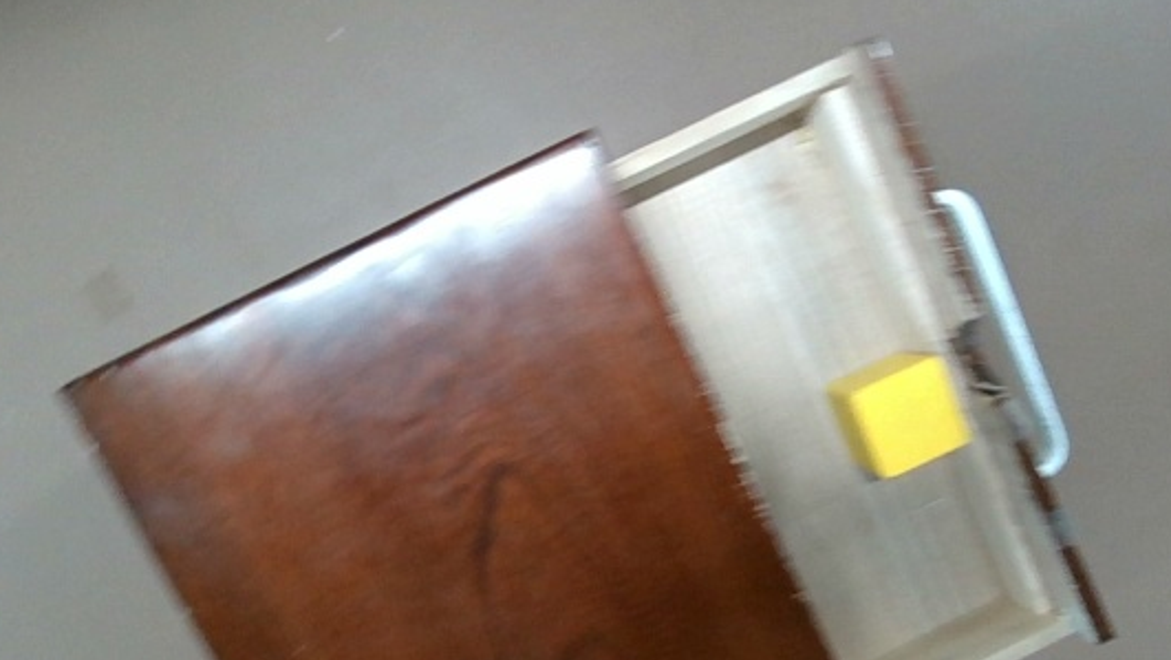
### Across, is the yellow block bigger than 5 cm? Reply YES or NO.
YES.

